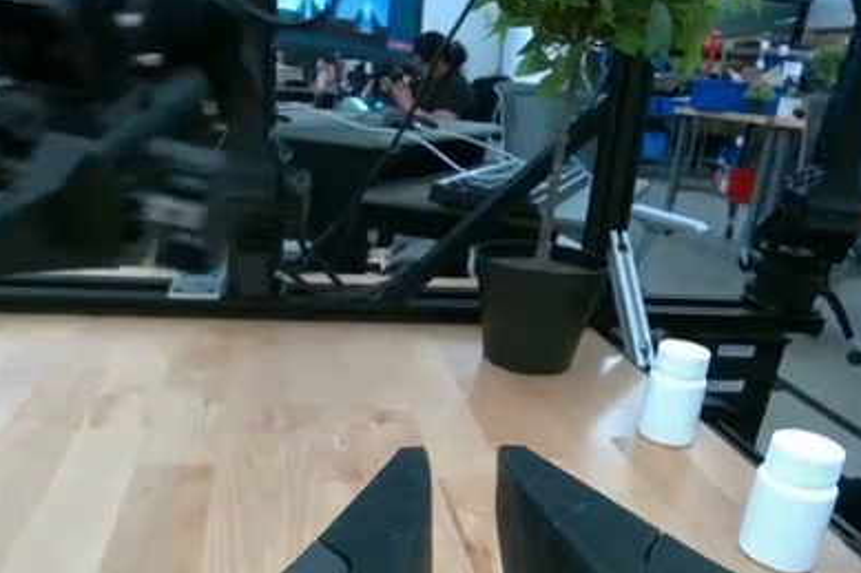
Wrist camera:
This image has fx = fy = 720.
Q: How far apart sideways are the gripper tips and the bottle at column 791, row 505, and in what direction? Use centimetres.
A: 20.4 centimetres right
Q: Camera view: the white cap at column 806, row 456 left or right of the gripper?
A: Right
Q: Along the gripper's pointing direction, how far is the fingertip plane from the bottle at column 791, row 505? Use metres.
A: 0.235 metres
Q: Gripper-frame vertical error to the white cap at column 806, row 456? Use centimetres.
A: 12.8 centimetres down
